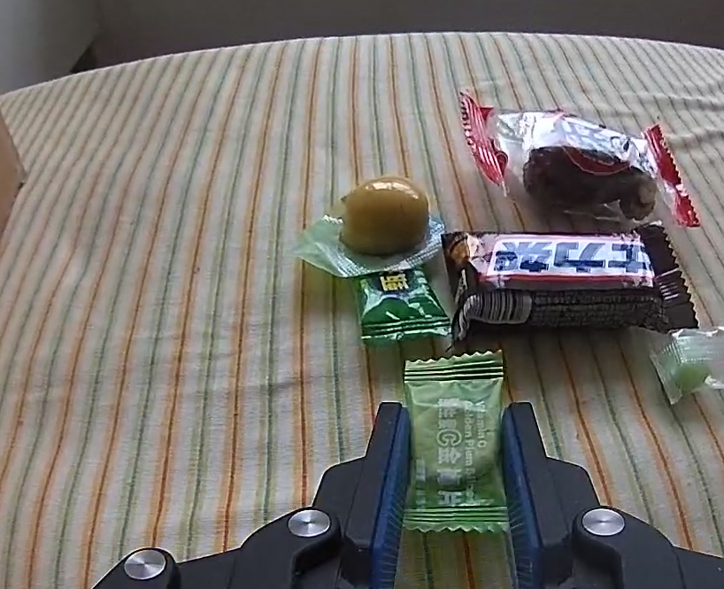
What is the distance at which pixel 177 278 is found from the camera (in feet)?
0.57

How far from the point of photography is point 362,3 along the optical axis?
25.13 inches

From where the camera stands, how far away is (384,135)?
218 millimetres

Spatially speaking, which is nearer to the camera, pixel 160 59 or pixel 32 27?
pixel 160 59

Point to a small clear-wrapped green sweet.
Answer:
(705, 368)

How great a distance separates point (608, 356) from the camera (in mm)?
149

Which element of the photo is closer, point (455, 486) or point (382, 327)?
point (455, 486)

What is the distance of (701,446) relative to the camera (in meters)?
0.12

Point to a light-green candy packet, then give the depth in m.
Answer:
(450, 457), 0.113 m

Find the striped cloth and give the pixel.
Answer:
(157,329)

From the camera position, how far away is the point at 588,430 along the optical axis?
135 mm

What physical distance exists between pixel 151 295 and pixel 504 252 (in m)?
0.11

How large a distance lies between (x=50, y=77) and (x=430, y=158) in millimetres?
548

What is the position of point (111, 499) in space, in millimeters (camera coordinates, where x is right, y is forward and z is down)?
(-68, 127, 54)

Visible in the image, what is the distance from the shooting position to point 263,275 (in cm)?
17.4

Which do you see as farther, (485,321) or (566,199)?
(566,199)

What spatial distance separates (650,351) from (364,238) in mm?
95

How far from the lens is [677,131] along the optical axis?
0.725ft

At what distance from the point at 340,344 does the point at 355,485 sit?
6.8cm

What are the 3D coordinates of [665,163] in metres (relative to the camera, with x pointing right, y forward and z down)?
(0.115, 0.182, -0.051)
